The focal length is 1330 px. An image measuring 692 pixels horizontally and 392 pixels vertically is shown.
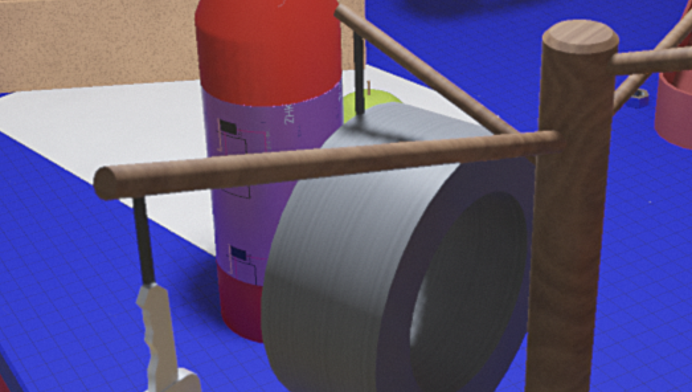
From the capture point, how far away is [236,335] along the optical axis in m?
0.76

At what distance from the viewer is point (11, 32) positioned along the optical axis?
1.02 metres

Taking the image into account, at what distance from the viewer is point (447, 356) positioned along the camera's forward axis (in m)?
0.50

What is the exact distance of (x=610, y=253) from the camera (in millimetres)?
824

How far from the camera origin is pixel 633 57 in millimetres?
385

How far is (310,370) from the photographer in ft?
1.47

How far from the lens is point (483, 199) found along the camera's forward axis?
1.610 ft

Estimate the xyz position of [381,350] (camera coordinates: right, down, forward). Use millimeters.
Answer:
(11, 49, 426)

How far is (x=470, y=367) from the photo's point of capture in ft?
1.61

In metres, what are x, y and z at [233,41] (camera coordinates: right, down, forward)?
(-0.056, -0.077, 0.660)

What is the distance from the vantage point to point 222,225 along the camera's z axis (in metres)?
0.73
